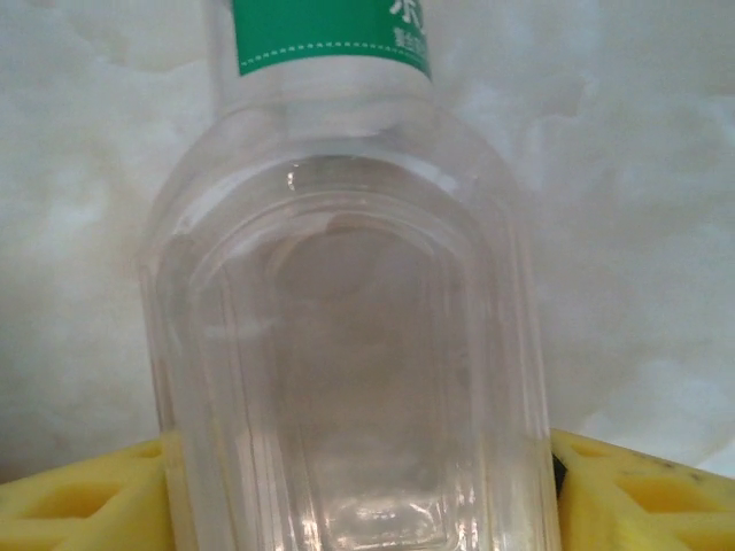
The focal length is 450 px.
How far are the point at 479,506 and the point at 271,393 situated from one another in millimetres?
61

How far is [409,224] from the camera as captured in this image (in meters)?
0.114

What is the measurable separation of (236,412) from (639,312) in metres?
0.105

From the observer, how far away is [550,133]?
0.114 m

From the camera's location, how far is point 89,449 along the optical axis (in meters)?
0.117

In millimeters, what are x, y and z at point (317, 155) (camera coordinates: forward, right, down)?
(105, -12, -29)

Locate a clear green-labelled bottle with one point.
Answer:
[345, 287]

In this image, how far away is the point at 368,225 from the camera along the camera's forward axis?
11.4 centimetres

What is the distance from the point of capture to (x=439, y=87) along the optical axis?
4.48 inches

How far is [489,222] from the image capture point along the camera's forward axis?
0.375 ft

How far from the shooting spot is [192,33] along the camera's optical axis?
114mm

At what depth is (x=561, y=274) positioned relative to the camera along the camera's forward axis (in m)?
0.114

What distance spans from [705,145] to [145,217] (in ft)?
0.472

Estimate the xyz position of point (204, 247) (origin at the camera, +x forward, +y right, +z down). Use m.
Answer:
(0.106, -0.038, -0.008)

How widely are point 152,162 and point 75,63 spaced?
0.032 metres
